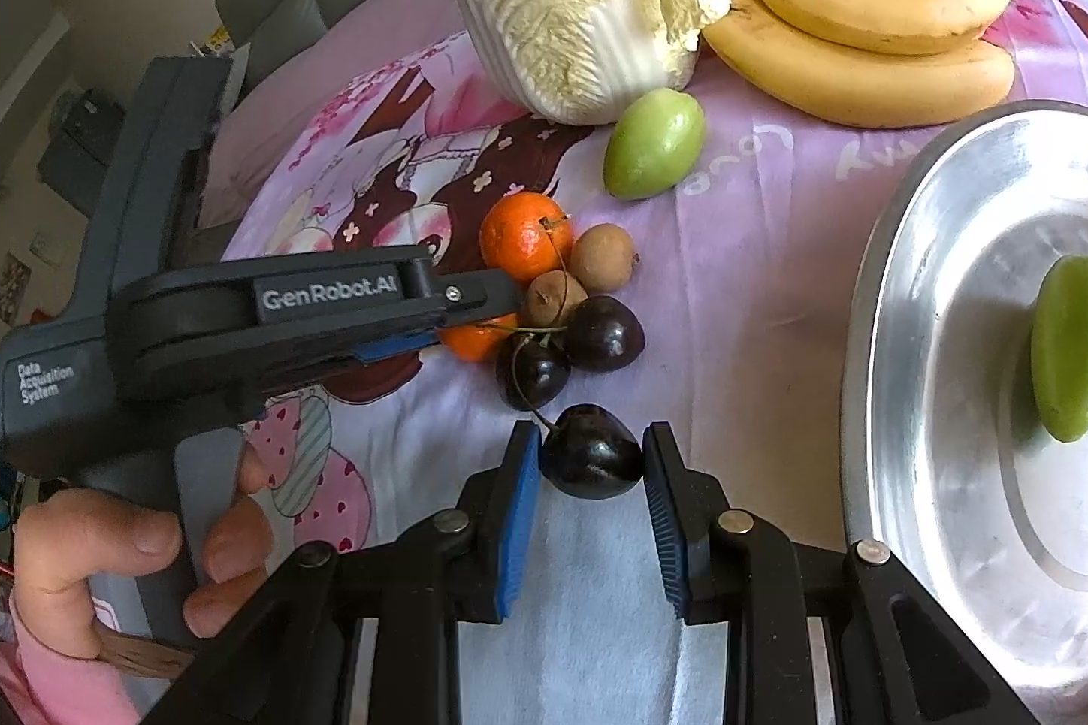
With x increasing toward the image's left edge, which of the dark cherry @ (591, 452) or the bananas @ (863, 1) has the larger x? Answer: the dark cherry
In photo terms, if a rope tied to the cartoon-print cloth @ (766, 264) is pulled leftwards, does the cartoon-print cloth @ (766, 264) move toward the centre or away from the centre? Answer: toward the centre
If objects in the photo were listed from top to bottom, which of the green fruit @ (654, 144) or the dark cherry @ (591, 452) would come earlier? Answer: the green fruit
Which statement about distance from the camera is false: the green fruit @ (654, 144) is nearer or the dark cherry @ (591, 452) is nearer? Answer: the green fruit is nearer
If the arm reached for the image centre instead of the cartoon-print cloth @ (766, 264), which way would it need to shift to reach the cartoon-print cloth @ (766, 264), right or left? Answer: right
